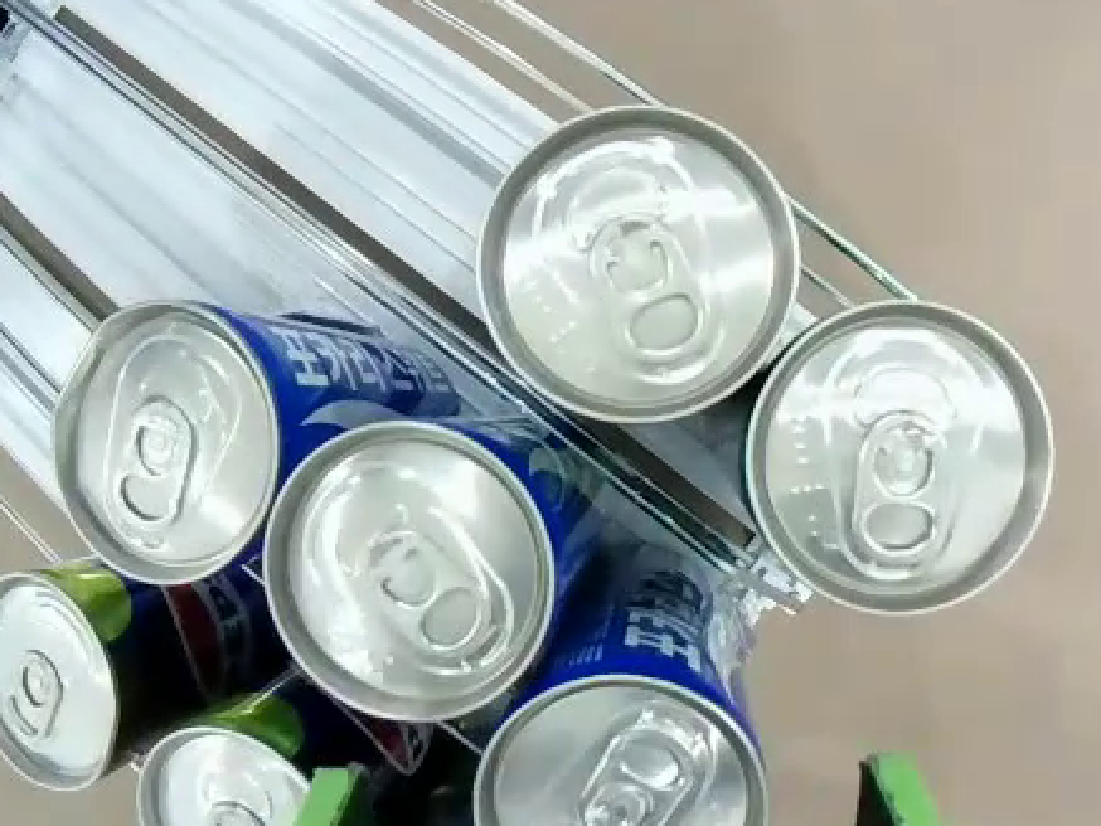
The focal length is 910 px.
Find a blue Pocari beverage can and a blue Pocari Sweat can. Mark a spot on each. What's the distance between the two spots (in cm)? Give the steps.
Blue Pocari beverage can: pixel (192, 406), depth ≈ 15.4 cm
Blue Pocari Sweat can: pixel (427, 550), depth ≈ 15.1 cm
Difference in the image plane ≈ 5.2 cm
Depth difference = 15.4 − 15.1 = 0.3 cm
Straight-line distance = √(difference in the image plane² + depth difference²) = √(5.2² + 0.3²) = 5.2 cm
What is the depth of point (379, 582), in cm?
15.2
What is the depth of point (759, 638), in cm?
29.4
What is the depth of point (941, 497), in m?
0.146
